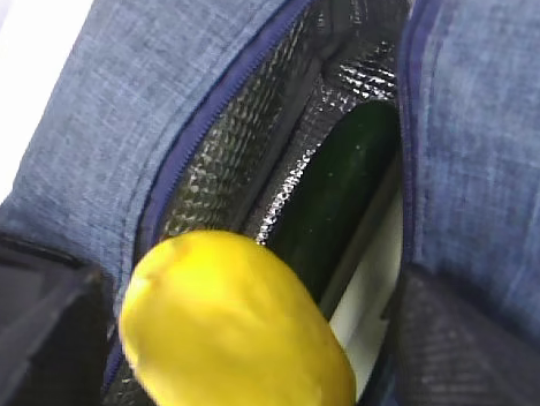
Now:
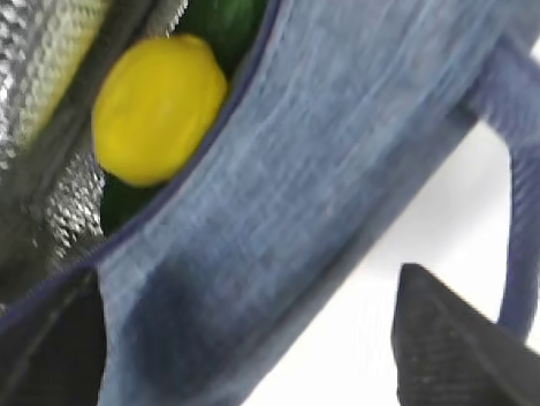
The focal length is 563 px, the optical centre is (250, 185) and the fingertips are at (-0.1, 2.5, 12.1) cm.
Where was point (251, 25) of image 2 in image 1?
[366, 194]
